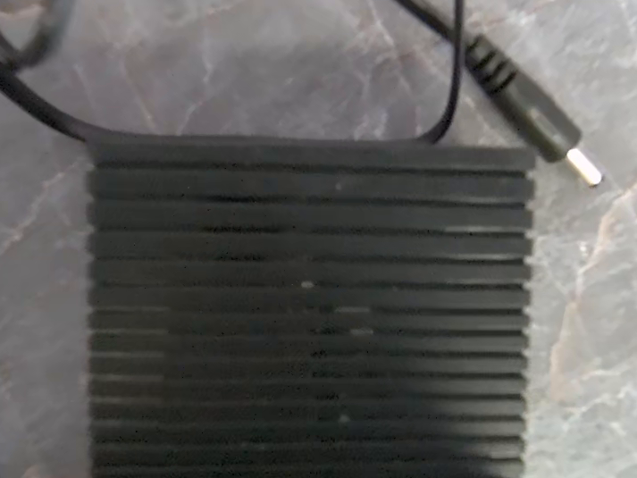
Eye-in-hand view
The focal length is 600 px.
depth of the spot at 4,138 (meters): 0.107
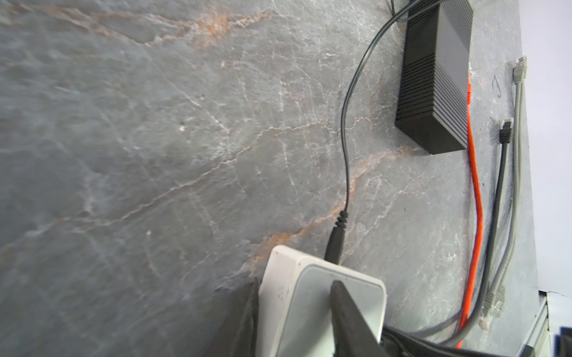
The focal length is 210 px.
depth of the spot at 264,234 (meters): 0.105
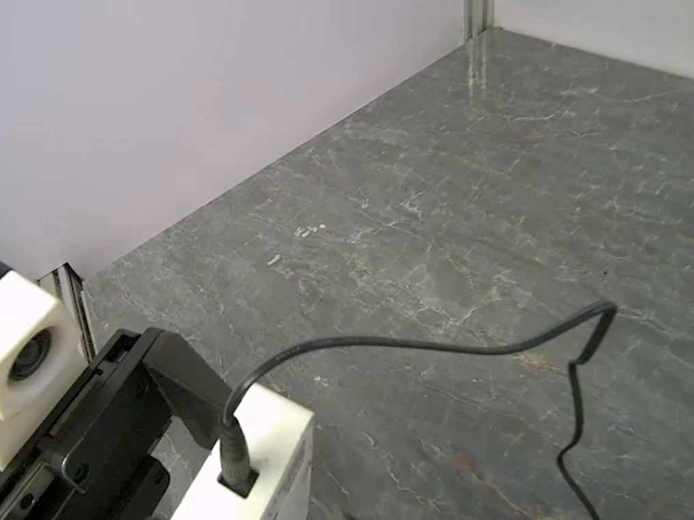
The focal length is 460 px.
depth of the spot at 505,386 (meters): 0.393
